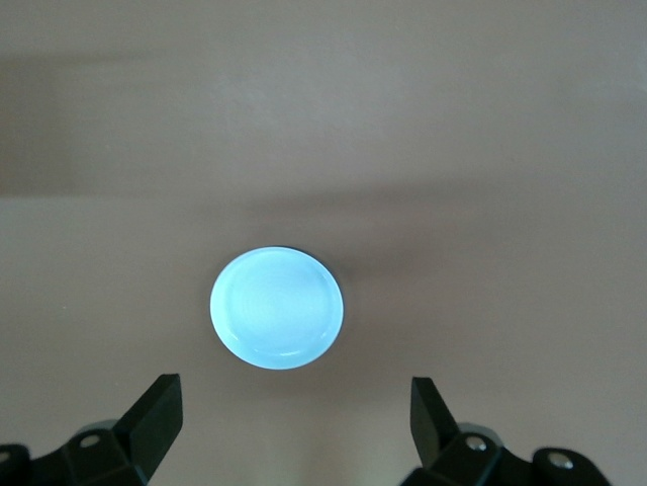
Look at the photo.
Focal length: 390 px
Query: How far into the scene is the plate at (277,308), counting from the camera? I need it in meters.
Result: about 0.561 m
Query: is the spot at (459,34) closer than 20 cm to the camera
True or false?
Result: false
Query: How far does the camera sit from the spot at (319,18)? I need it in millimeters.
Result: about 473 mm
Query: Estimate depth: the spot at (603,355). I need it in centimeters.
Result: about 58.6 cm
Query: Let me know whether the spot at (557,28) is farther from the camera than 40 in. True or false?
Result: false
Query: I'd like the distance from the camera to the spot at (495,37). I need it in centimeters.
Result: about 47.9 cm
